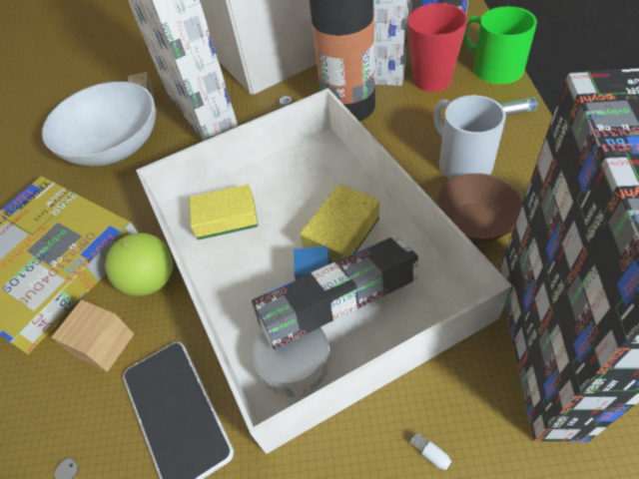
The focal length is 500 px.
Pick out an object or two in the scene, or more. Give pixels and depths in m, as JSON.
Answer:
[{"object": "box", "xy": [50, 257], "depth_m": 0.656}, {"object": "sponge", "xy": [341, 223], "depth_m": 0.631}, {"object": "mug", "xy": [499, 49], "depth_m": 0.775}, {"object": "cup", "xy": [435, 49], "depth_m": 0.754}]

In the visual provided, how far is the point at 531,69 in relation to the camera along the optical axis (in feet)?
7.349

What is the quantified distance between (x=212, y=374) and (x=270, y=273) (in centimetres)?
14.5

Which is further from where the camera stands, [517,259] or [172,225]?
[172,225]

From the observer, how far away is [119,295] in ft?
2.143

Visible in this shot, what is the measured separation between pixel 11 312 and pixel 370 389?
0.444 metres

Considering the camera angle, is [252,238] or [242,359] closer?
[242,359]

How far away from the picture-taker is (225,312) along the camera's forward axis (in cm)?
61.8

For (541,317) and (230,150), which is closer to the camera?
(541,317)

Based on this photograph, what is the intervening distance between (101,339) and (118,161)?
0.331 metres

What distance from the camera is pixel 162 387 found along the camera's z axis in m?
0.564

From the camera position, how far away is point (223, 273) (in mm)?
653

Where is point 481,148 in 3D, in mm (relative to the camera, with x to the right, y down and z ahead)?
(211, -119, 649)

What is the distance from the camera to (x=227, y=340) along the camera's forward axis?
595 mm

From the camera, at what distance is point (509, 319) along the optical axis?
1.866 feet

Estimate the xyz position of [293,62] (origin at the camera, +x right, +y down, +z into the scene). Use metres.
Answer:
(-0.046, -0.311, 0.876)

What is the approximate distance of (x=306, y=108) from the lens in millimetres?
744

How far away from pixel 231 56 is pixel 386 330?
55.7 centimetres
